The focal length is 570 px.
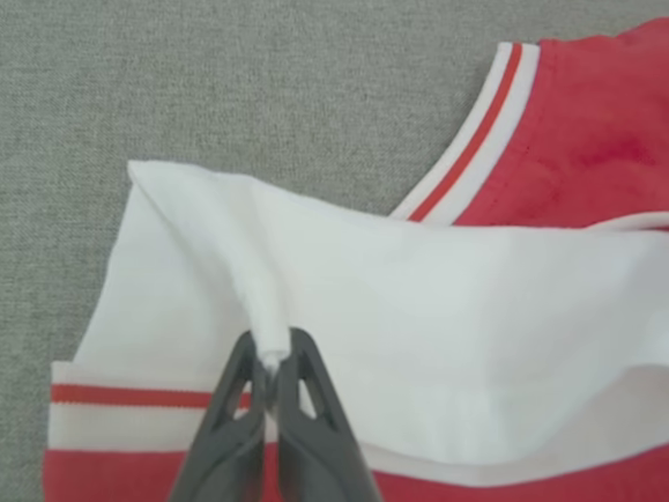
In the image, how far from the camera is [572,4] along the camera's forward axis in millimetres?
229

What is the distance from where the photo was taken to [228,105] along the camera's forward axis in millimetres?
167

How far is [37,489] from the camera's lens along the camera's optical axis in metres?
0.11

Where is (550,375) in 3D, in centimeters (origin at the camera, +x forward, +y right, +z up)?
(11.4, 4.2, -2.4)

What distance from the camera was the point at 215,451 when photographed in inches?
2.83

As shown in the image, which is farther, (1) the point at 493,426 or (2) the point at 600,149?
(2) the point at 600,149

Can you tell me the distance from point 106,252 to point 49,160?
3.4 centimetres

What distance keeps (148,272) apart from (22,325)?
1.38 inches

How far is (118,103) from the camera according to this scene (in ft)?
0.52

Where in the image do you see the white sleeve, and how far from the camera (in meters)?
(430, 327), 0.119 meters

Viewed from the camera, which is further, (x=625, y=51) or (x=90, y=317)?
(x=625, y=51)

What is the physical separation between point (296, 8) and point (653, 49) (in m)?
0.11

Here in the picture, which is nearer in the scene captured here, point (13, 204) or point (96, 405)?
point (96, 405)

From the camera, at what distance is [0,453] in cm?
10.9

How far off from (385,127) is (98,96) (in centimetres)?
8.5

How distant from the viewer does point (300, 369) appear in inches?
3.47

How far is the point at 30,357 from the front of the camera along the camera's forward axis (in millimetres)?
120

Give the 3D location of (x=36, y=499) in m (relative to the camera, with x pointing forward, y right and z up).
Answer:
(0.107, -0.062, -0.052)
